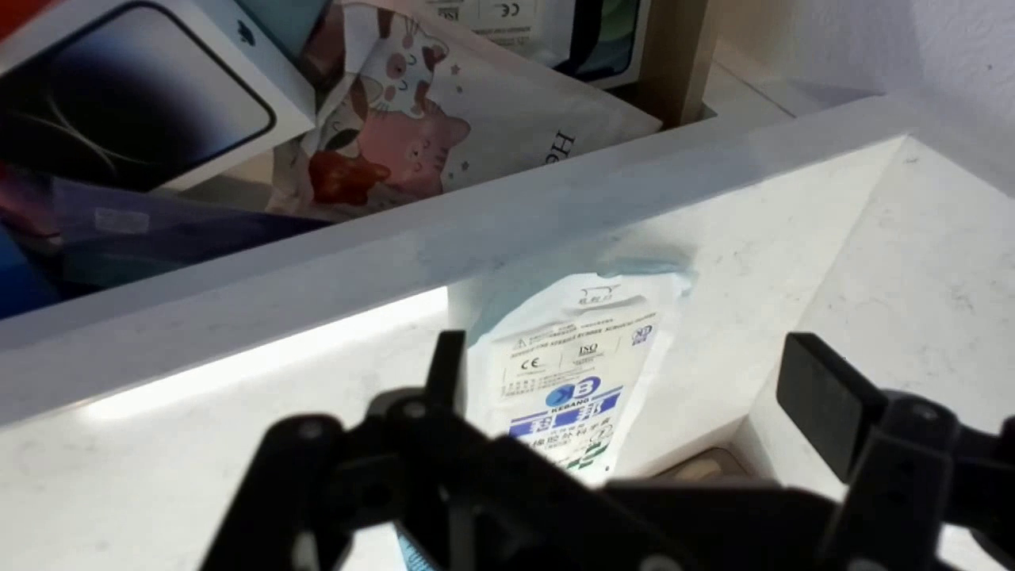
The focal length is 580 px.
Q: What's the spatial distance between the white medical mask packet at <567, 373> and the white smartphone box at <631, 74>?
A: 211 mm
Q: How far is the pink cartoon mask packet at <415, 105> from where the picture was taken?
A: 312 mm
